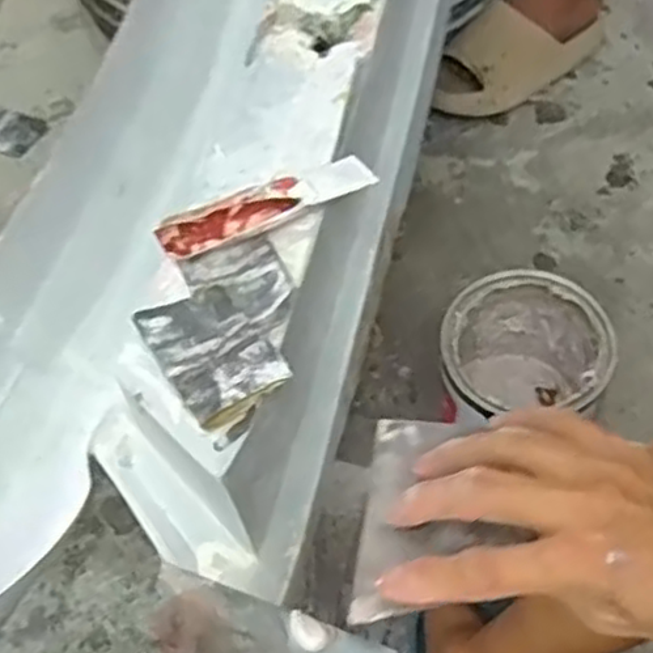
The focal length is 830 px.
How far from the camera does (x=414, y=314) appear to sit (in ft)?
3.329

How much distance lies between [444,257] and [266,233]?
0.426 meters

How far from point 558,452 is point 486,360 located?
1.971 feet

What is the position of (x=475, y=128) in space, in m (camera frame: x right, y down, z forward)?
(0.205, -0.251, 1.164)

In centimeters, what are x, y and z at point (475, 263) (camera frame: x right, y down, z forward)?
(18.9, -7.2, 105.2)

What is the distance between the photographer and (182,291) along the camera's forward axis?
0.634 metres

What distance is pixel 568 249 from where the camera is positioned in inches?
41.89

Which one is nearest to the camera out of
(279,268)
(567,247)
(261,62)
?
(279,268)

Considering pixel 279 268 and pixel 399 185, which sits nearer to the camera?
pixel 279 268

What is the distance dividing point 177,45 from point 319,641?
28.13 inches

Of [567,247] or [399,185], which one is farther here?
[567,247]

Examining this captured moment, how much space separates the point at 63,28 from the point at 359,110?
0.681 meters

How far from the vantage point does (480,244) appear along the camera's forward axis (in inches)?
42.69

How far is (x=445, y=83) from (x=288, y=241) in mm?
581

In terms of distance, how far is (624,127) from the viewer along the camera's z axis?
1.146 meters

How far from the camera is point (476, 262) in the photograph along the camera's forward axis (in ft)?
3.456

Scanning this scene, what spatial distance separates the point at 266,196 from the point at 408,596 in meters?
0.393

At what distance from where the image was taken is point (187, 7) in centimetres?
93.0

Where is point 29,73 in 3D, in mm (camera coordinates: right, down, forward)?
(-389, -321, 1271)

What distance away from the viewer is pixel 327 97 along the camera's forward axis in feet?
2.471

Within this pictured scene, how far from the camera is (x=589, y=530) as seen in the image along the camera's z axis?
0.291m

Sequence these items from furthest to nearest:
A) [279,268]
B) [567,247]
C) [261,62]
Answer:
[567,247] → [261,62] → [279,268]
